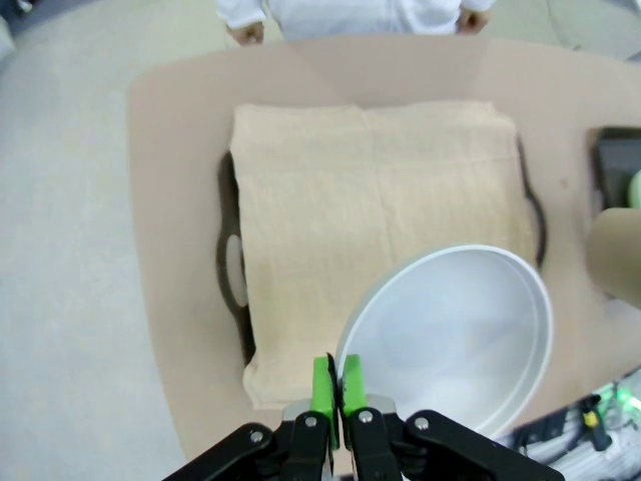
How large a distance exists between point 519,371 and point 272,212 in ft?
1.016

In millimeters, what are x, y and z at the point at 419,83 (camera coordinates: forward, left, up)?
(456, -144, 228)

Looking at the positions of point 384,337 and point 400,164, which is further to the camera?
point 400,164

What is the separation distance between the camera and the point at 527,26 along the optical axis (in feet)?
4.184

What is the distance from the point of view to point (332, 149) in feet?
1.368

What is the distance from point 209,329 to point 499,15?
5.576 ft

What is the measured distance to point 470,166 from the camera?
458mm

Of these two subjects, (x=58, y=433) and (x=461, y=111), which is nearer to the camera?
(x=461, y=111)

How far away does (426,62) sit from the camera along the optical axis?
45.8 cm

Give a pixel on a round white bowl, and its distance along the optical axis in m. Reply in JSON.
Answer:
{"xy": [461, 332], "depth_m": 0.170}

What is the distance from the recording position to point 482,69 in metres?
0.475

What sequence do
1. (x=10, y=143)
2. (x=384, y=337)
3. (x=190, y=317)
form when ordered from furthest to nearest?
(x=10, y=143) > (x=190, y=317) > (x=384, y=337)

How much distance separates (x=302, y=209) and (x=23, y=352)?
1.424 meters

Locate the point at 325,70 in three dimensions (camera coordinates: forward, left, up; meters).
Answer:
(0.433, -0.012, 0.230)

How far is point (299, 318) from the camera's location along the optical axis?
0.420 m

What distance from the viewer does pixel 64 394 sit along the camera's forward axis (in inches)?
44.14

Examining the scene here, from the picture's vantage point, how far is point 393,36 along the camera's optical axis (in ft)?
1.471

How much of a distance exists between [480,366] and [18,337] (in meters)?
1.603
